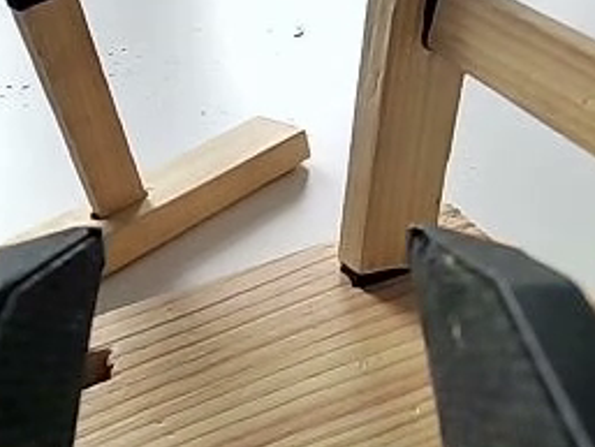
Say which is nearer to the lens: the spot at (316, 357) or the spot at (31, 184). The spot at (316, 357).
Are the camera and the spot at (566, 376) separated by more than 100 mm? No.
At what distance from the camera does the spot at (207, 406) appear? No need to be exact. 228 mm.
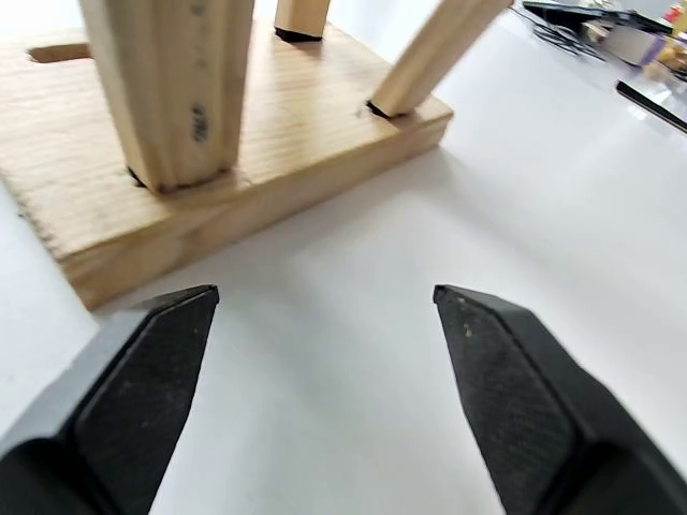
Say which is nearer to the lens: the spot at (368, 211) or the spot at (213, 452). The spot at (213, 452).
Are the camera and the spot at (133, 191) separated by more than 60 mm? Yes.
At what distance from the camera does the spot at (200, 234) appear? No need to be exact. 122 mm.
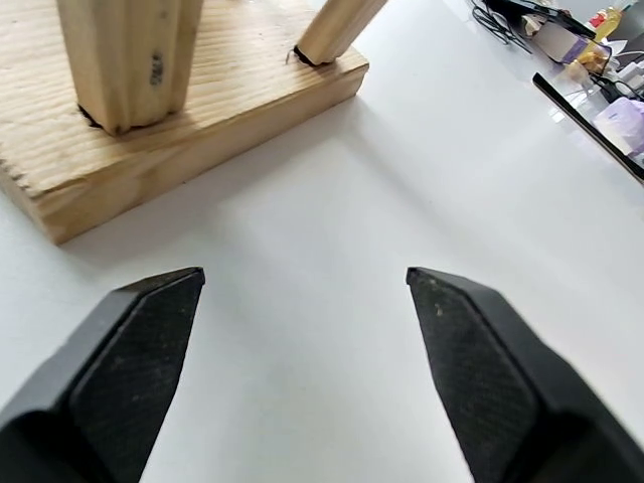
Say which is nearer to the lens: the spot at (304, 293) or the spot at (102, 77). The spot at (102, 77).
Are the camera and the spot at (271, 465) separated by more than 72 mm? Yes.
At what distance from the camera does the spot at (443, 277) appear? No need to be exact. 82 mm.
